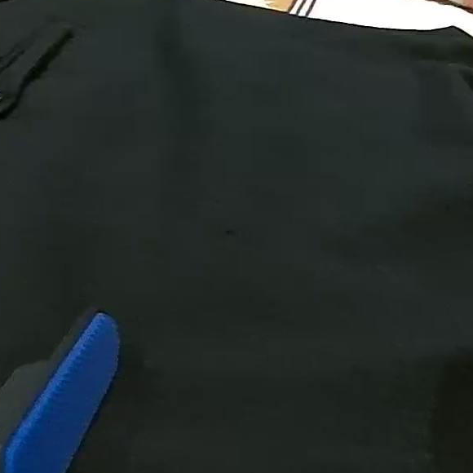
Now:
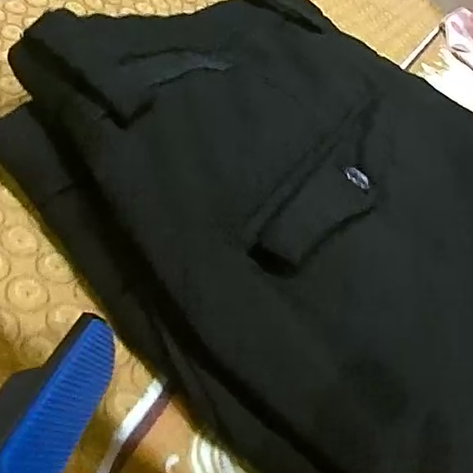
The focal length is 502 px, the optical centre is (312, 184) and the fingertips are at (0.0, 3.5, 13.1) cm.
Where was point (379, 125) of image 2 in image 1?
[35, 47]
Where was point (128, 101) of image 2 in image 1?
out of view
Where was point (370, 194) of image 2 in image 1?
out of view
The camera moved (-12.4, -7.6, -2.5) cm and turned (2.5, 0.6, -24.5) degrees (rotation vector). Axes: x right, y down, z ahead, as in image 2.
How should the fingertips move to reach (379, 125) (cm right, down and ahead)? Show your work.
In image 1: (35, 47)
Lens distortion: too large to triangulate
Depth by eye ≈ 22.6 cm
Right of the camera = (x − centre x) × depth ÷ focal length = (379 − 312) × 22.6 ÷ 502 = 3.0 cm
Down from the camera = (y − centre y) × depth ÷ focal length = (125 − 184) × 22.6 ÷ 502 = -2.7 cm
Offset = (right, down, depth) − fingertips = (3.0, -2.7, 22.6) − (0.0, 3.5, 13.1) = (3.0, -6.2, 9.5) cm
Is that point where the fingertips would close? no
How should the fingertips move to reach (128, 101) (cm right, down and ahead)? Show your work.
In image 1: out of view, so can't triangulate
Depth by eye ≈ 13.4 cm
Right of the camera ≈ -5.2 cm
Down from the camera ≈ -2.4 cm
Offset = (right, down, depth) − fingertips = (-5.2, -2.4, 13.4) − (0.0, 3.5, 13.1) = (-5.2, -5.9, 0.3) cm
Is that point where the fingertips would close? no
